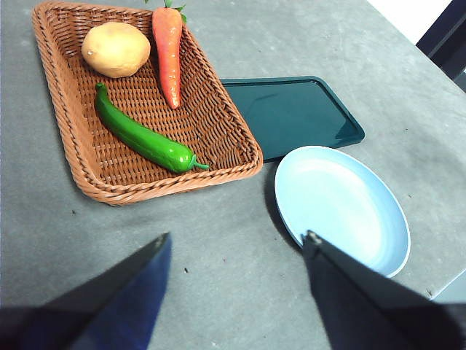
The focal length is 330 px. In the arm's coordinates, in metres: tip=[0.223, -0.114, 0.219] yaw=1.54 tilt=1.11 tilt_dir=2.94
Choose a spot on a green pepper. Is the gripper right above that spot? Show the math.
Green pepper: pixel (145, 138)
Going straight down, the gripper lands: below the picture
Error right in the picture ≈ -0.053 m
Error up in the picture ≈ 0.205 m
Picture right, in the arm's axes = (cos(yaw), sin(yaw)) = (cos(1.54), sin(1.54)) = (0.031, 1.000)
Picture up, in the arm's axes = (-sin(yaw), cos(yaw)) = (-1.000, 0.031)
Move = error right × picture right + error up × picture up = -0.053 × (0.031, 1.000) + 0.205 × (-1.000, 0.031) = (-0.207, -0.047) m
New position = tip + move = (0.223, -0.114) + (-0.207, -0.047) = (0.016, -0.161) m
Length of the move = √((-0.207)² + (-0.047)²) = 0.212 m
Lined up (within 0.02 m)? 0.212 ≥ 0.02, so no
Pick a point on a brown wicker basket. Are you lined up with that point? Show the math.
Brown wicker basket: pixel (69, 142)
Going straight down, the gripper lands: below the picture
Error right in the picture ≈ -0.113 m
Error up in the picture ≈ 0.157 m
Picture right, in the arm's axes = (cos(yaw), sin(yaw)) = (cos(1.54), sin(1.54)) = (0.031, 1.000)
Picture up, in the arm's axes = (-sin(yaw), cos(yaw)) = (-1.000, 0.031)
Move = error right × picture right + error up × picture up = -0.113 × (0.031, 1.000) + 0.157 × (-1.000, 0.031) = (-0.161, -0.108) m
New position = tip + move = (0.223, -0.114) + (-0.161, -0.108) = (0.062, -0.222) m
Length of the move = √((-0.161)² + (-0.108)²) = 0.194 m
Lined up (within 0.02 m)? 0.194 ≥ 0.02, so no
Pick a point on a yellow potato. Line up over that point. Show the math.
Yellow potato: pixel (116, 49)
Going straight down, the gripper lands: below the picture
Error right in the picture ≈ -0.109 m
Error up in the picture ≈ 0.309 m
Picture right, in the arm's axes = (cos(yaw), sin(yaw)) = (cos(1.54), sin(1.54)) = (0.031, 1.000)
Picture up, in the arm's axes = (-sin(yaw), cos(yaw)) = (-1.000, 0.031)
Move = error right × picture right + error up × picture up = -0.109 × (0.031, 1.000) + 0.309 × (-1.000, 0.031) = (-0.312, -0.099) m
New position = tip + move = (0.223, -0.114) + (-0.312, -0.099) = (-0.089, -0.213) m
Length of the move = √((-0.312)² + (-0.099)²) = 0.327 m
Lined up to begin with (within 0.02 m)? 0.327 ≥ 0.02, so no
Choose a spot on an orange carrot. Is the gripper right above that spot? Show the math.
Orange carrot: pixel (167, 55)
Going straight down, the gripper lands: below the picture
Error right in the picture ≈ -0.053 m
Error up in the picture ≈ 0.347 m
Picture right, in the arm's axes = (cos(yaw), sin(yaw)) = (cos(1.54), sin(1.54)) = (0.031, 1.000)
Picture up, in the arm's axes = (-sin(yaw), cos(yaw)) = (-1.000, 0.031)
Move = error right × picture right + error up × picture up = -0.053 × (0.031, 1.000) + 0.347 × (-1.000, 0.031) = (-0.349, -0.042) m
New position = tip + move = (0.223, -0.114) + (-0.349, -0.042) = (-0.126, -0.156) m
Length of the move = √((-0.349)² + (-0.042)²) = 0.352 m
Lined up (within 0.02 m)? 0.352 ≥ 0.02, so no
